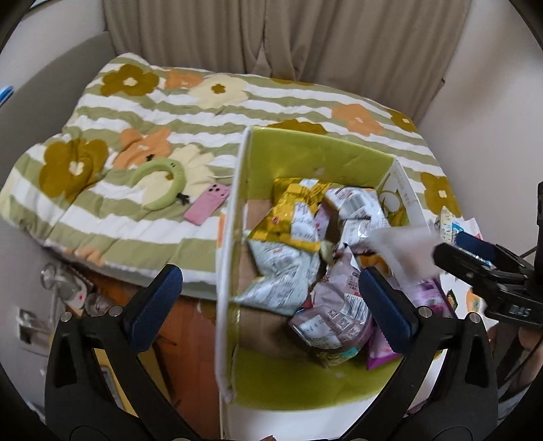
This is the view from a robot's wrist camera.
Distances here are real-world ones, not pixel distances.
straight-line distance pixel (377, 43) to pixel (320, 72): 42.4 centimeters
pixel (145, 171) vs pixel (360, 311) farther: pixel (145, 171)
front-most of pixel (197, 46), pixel (237, 165): pixel (237, 165)
pixel (320, 72) distance from lens: 103.5 centimeters
camera-to-pixel (377, 43) distance: 82.7 centimeters
pixel (211, 43) depth value: 90.4 centimeters
